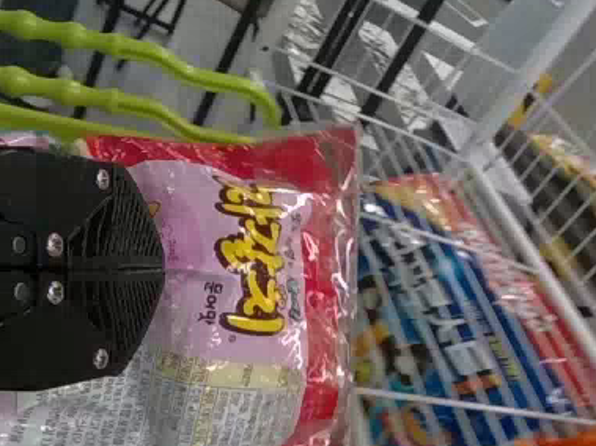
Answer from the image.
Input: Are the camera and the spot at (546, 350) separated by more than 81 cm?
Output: no
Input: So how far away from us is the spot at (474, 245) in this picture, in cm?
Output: 53.6
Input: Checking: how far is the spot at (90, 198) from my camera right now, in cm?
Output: 14.3
